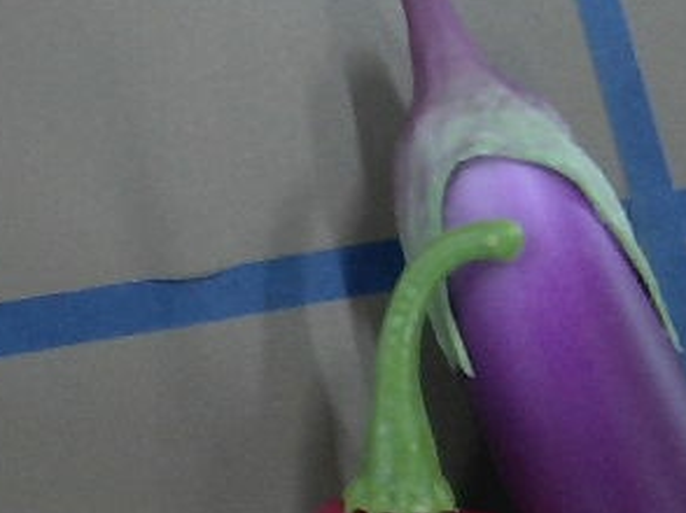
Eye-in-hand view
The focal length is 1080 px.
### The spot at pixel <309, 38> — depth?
0.219m

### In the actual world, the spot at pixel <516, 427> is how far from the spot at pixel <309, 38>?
0.086m

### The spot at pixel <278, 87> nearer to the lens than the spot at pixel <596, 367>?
No

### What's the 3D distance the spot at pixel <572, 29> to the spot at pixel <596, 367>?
0.082m

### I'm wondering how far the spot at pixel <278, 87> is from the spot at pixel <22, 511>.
0.095m

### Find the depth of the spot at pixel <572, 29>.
0.235m

